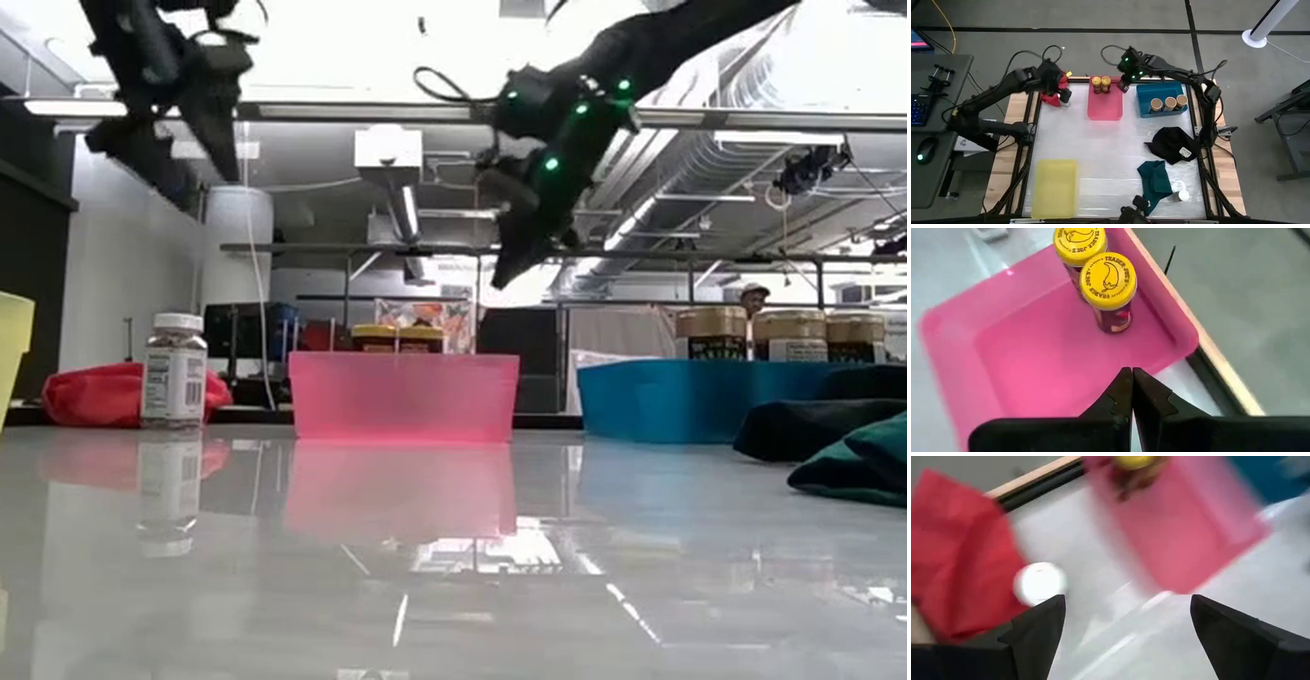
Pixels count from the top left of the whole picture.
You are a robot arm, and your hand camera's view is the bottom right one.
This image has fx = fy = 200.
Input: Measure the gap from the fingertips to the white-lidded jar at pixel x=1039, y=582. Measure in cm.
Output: approx 12.7 centimeters
